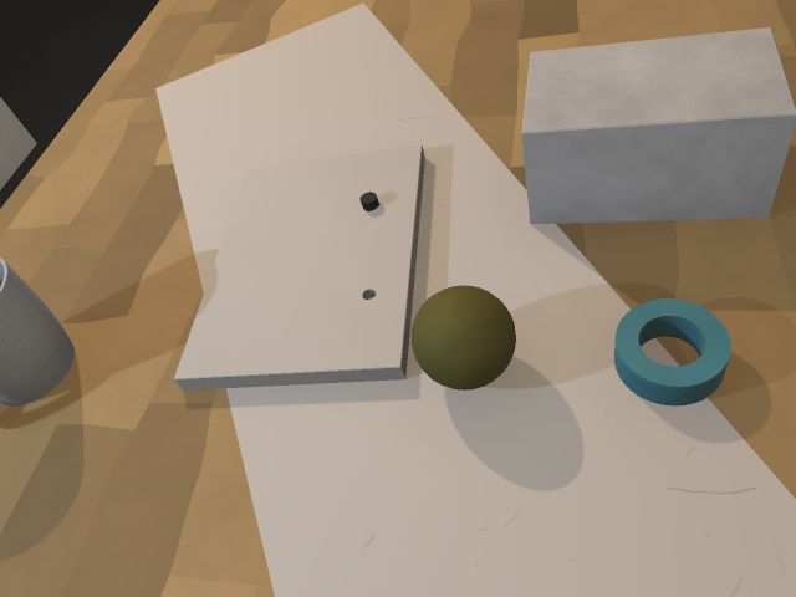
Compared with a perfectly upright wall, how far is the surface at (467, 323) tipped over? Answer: about 65°
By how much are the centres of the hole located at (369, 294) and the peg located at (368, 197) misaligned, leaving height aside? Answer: about 3 inches
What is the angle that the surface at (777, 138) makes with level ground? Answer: about 90°
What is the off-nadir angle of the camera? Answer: about 41°
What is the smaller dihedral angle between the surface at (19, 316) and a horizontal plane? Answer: about 89°
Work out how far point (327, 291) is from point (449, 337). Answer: about 5 inches
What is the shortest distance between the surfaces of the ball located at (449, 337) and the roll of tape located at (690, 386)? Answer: about 2 inches
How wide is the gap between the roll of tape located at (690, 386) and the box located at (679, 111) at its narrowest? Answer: about 3 inches
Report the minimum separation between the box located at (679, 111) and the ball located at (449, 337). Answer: about 3 inches
